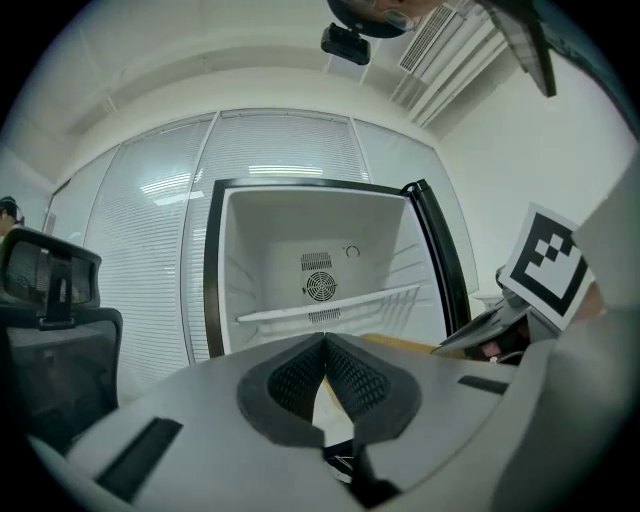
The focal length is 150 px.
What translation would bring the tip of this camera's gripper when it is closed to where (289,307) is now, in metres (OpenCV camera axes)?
(-0.097, 0.078, 0.277)

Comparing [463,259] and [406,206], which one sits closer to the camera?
[406,206]

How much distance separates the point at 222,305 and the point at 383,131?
1.78 metres

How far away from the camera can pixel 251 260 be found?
1.104ft

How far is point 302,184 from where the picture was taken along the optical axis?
254 mm

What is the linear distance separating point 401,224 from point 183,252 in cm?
93.5

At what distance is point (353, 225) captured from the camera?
40.1 centimetres

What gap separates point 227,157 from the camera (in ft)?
2.48

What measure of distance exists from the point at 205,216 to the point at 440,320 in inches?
39.96

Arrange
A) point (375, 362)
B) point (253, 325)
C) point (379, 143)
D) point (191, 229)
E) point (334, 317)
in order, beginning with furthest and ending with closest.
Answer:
point (379, 143) > point (191, 229) > point (334, 317) > point (253, 325) > point (375, 362)

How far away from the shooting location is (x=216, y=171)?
722 mm

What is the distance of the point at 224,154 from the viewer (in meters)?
0.75

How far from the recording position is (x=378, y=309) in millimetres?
450

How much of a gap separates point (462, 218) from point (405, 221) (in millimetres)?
1580

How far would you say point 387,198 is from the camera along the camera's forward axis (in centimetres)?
31.1

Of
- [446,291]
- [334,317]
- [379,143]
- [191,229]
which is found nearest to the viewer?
[446,291]

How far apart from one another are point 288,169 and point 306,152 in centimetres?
20.3

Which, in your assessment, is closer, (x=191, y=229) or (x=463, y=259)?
(x=191, y=229)

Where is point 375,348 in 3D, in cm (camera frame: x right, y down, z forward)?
(3.0, 5.2, 7.7)

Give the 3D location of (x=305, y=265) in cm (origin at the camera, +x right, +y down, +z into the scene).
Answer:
(-5.0, 2.1, 43.0)

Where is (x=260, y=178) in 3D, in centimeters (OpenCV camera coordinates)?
(-11.0, -14.1, 23.8)

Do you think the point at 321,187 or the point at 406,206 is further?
the point at 406,206

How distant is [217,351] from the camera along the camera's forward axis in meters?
0.15

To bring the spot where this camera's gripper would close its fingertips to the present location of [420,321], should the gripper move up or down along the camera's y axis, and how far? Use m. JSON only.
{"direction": "down", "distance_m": 0.094}

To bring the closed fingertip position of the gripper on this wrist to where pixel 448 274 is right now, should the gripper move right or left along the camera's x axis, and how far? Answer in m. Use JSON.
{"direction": "right", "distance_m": 0.239}

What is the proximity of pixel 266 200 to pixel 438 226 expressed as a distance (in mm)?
341

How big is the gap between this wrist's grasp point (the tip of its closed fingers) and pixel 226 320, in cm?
15.3
